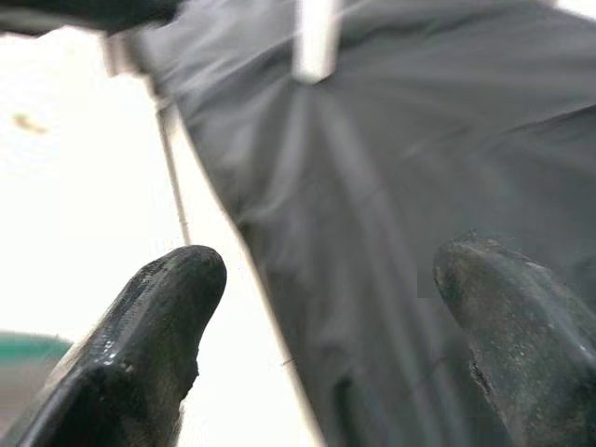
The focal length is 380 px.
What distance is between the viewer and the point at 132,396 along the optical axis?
0.199 ft

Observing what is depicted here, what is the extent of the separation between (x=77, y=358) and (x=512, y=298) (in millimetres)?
74

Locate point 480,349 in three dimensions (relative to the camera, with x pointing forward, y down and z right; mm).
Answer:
(83, 29, 40)

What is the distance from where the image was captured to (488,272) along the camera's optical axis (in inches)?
2.98

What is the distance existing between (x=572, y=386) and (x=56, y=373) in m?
0.078

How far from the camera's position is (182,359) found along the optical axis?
0.233 feet

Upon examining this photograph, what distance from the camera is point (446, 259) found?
0.097m

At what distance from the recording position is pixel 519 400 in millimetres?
69

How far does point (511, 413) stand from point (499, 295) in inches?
0.93

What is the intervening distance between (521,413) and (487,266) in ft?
0.089

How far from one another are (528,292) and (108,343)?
7.1cm

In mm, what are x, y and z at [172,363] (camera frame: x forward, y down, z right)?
(67, 26, -22)

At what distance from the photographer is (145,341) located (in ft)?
0.211

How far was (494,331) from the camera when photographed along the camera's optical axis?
74 mm

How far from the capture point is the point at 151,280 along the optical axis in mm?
74

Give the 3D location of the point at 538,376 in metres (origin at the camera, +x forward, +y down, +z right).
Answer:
(0.062, 0.026, 0.039)

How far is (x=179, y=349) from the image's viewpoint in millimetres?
69
